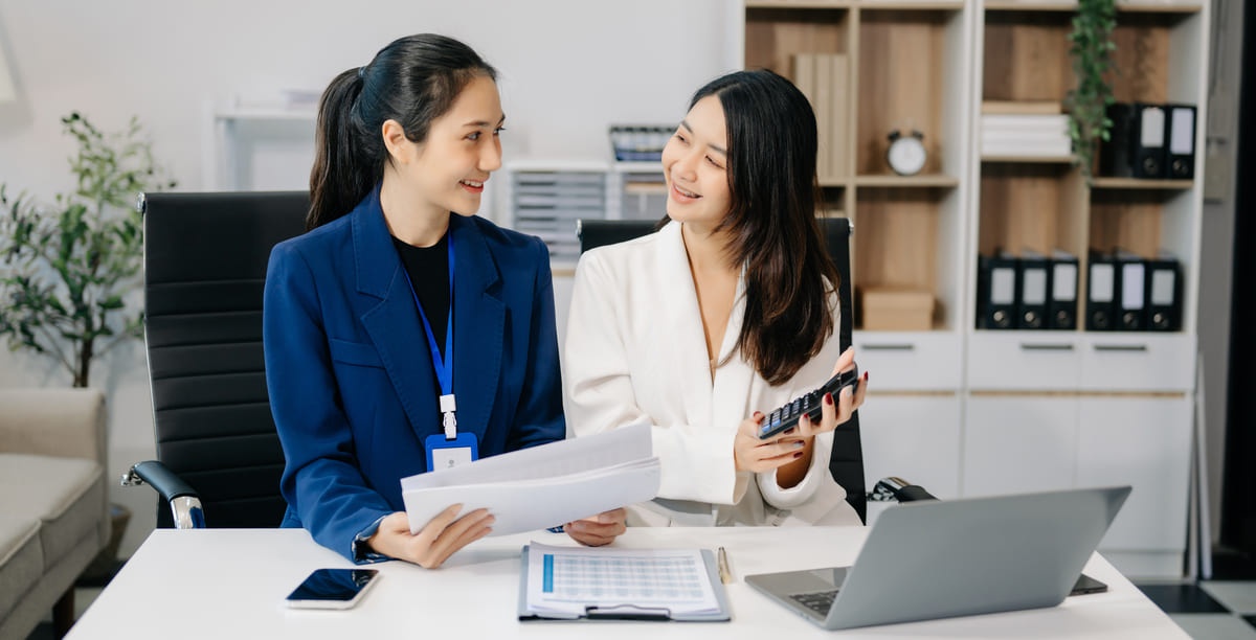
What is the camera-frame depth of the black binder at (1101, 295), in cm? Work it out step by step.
Opposite edges: (1104, 254), (1100, 330)
Physical span across the view ≈ 22.7 cm
Apparent span = √((1104 - 1100)² + (330 - 254)²) = 76 px
Focal length ≈ 1160 px
Depth = focal length · physical span / apparent span = 1160 · 22.7 / 76 = 346.5 cm
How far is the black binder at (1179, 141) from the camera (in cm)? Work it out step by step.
Opposite edges: (1181, 104), (1179, 179)
Physical span across the view ≈ 22.0 cm
Apparent span = √((1181 - 1179)² + (179 - 104)²) = 75 px
Depth = focal length · physical span / apparent span = 1160 · 22.0 / 75 = 340.3 cm
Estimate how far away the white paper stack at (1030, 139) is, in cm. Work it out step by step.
Opposite edges: (980, 136), (1069, 136)
Physical span across the view ≈ 26.3 cm
Apparent span = 1069 - 980 = 89 px
Depth = focal length · physical span / apparent span = 1160 · 26.3 / 89 = 342.8 cm
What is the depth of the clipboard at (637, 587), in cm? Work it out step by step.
Opposite edges: (520, 582), (724, 585)
Physical span across the view ≈ 22.1 cm
Apparent span = √((724 - 520)² + (585 - 582)²) = 204 px
Depth = focal length · physical span / apparent span = 1160 · 22.1 / 204 = 125.7 cm
